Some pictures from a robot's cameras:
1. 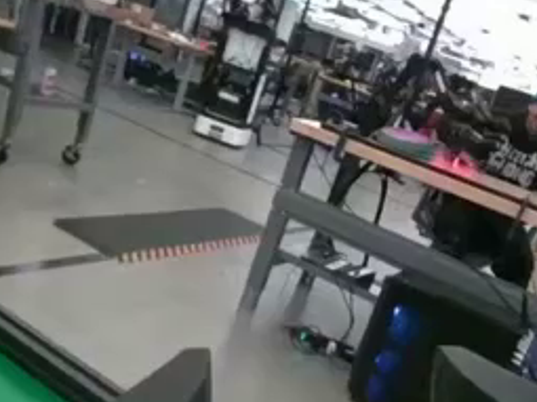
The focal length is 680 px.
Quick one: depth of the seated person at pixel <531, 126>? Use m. 2.61m.
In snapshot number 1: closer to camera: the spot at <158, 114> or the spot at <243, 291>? The spot at <243, 291>.
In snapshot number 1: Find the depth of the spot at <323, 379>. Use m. 2.42m.
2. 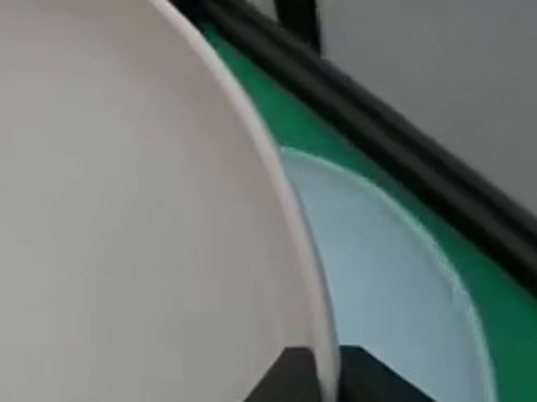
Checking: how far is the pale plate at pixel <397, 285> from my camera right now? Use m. 0.27m.
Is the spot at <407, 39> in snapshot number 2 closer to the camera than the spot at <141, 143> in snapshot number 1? Yes.
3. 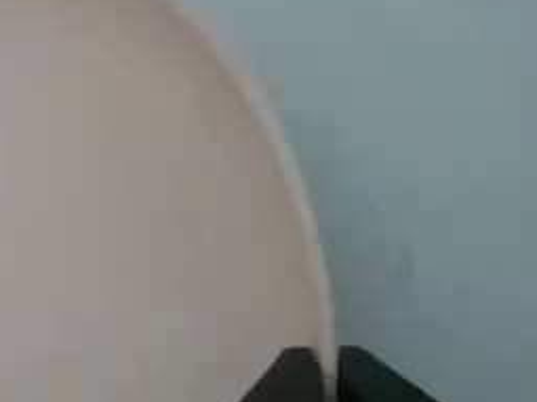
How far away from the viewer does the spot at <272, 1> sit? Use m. 0.15m.
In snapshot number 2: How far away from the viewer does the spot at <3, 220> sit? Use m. 0.14m.
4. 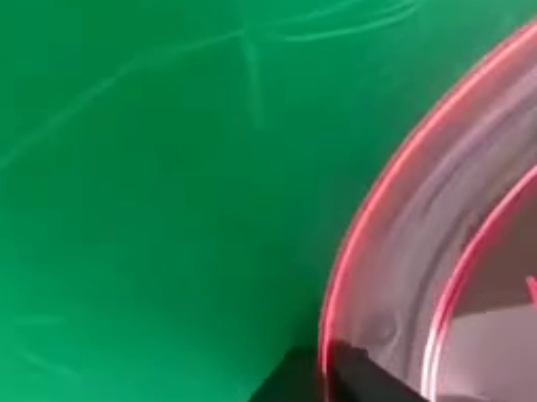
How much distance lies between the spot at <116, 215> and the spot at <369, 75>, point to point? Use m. 0.04m.
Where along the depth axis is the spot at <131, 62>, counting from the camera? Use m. 0.09m.
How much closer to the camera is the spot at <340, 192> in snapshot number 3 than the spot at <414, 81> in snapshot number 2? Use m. 1.28m.
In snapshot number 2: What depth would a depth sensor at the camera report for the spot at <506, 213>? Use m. 0.27m.
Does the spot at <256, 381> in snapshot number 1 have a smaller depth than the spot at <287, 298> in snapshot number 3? No.
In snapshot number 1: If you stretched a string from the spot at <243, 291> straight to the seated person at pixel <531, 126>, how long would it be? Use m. 1.33m.
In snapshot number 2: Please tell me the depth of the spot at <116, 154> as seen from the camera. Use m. 0.13m.
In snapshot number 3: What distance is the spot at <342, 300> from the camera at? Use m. 0.12m.
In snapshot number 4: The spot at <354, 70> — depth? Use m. 0.10m.
